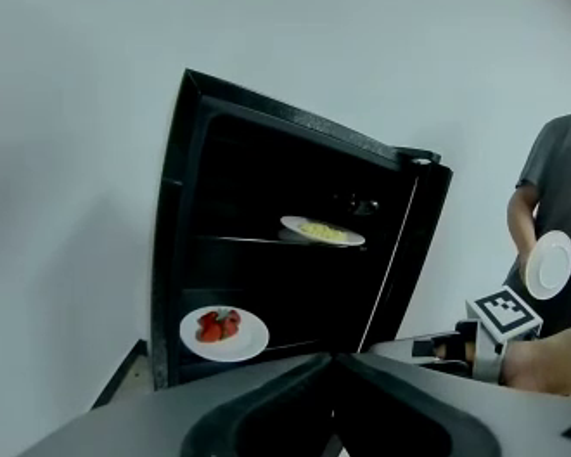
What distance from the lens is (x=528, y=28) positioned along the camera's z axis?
2.591ft

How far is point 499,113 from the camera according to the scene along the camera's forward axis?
37.07 inches

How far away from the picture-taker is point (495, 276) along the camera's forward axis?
1.210 metres

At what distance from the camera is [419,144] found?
0.996 metres

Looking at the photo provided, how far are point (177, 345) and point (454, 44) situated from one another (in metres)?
1.408

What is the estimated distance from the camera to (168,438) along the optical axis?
0.178 feet

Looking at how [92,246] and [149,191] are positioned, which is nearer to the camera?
[92,246]

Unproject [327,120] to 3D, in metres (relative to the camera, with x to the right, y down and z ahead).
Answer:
(0.051, -0.137, 0.311)

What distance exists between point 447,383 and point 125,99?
982mm

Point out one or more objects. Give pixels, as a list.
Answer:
- empty white plate (552, 263)

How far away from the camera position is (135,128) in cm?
80.3

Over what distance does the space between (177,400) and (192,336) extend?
379 mm

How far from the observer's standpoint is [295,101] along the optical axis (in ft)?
3.092

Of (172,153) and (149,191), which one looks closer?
(172,153)

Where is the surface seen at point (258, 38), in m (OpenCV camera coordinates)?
(-0.123, -0.710, 0.864)

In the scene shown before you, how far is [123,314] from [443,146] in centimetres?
154.3

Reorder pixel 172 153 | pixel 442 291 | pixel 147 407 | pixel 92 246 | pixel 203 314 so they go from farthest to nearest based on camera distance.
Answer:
1. pixel 442 291
2. pixel 92 246
3. pixel 203 314
4. pixel 172 153
5. pixel 147 407

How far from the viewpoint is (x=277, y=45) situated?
87.6cm
